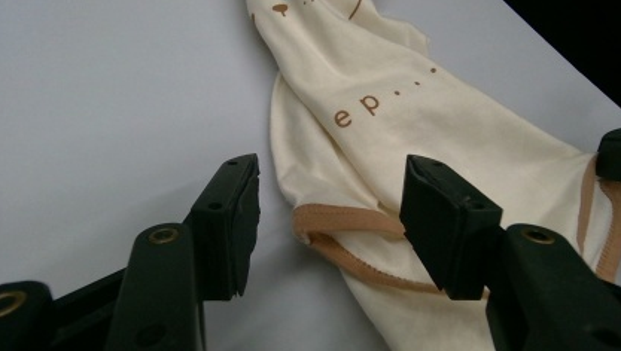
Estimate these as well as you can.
Compute the depth of the spot at (166, 153) in camera coordinates. In centimeters, please. Answer in JSON.
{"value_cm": 13.4}

Distance of the spot at (387, 278) from the lens, in centimeters? Answer in JSON.
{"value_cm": 11.1}

Depth estimate for the spot at (392, 78), please. In centimeters, please. Answer in JSON.
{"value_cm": 16.7}

please estimate depth for the spot at (310, 76)
In centimeters, please. Answer in JSON.
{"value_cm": 16.5}

Could you check which is nearer to the camera, the spot at (151, 87) or the spot at (161, 185)? Answer in JSON.
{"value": "spot at (161, 185)"}

what depth is the spot at (580, 136) at
In centimeters, please. Answer in JSON.
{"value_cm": 27.6}

What's the spatial distance between the spot at (580, 136) and the spot at (387, 278), in centimeters? Answer in JSON.
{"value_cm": 27.3}

